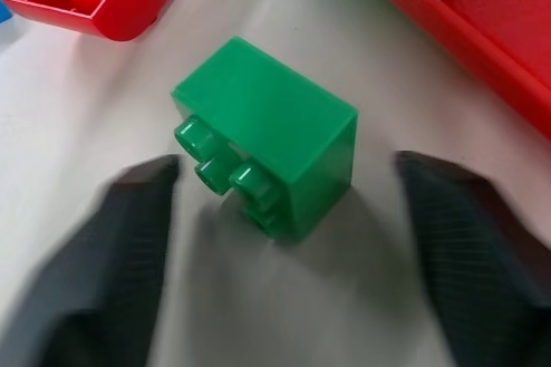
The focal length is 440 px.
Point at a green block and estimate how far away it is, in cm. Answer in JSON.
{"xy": [264, 137], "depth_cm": 8.7}
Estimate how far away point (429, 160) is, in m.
0.095
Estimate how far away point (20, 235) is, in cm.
11.1
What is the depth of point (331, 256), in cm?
9.8
